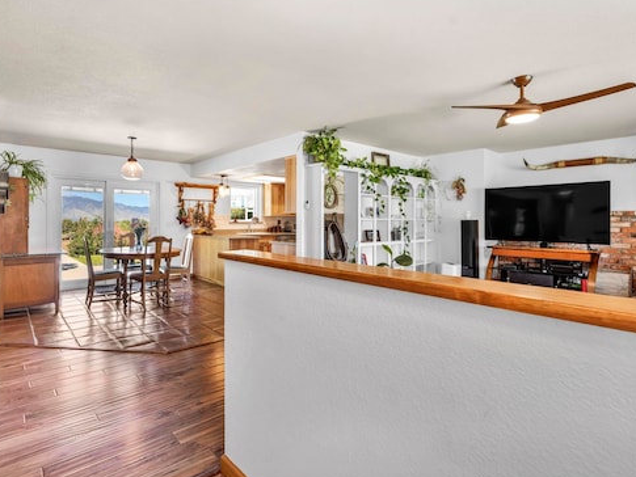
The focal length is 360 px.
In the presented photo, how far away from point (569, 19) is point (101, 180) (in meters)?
6.39

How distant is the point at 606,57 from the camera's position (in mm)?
2709

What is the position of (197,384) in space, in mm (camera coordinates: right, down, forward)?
(-897, 1072, 2619)

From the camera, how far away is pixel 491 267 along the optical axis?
5.92 meters

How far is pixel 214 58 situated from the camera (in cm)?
251

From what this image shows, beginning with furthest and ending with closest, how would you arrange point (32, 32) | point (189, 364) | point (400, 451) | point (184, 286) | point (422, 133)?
point (184, 286), point (422, 133), point (189, 364), point (32, 32), point (400, 451)

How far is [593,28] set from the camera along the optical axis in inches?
91.0

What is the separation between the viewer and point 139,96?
3.20 meters

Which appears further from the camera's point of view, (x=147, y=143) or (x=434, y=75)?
(x=147, y=143)

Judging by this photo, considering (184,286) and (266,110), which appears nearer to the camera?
(266,110)

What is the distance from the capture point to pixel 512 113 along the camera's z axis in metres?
3.08

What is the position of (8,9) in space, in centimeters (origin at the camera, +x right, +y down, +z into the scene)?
(-173, -128, 183)

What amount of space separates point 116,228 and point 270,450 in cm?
577

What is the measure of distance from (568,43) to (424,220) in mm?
3869

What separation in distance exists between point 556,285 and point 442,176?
7.59 ft

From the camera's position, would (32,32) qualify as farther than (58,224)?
No

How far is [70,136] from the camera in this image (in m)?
4.61

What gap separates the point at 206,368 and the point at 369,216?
3.16 meters

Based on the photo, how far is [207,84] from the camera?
9.78 ft

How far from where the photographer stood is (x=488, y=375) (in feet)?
3.05

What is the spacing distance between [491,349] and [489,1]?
76.0 inches

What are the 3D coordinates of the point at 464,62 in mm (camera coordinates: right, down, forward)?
(1055, -1291, 2724)

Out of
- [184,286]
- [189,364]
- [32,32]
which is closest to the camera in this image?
[32,32]
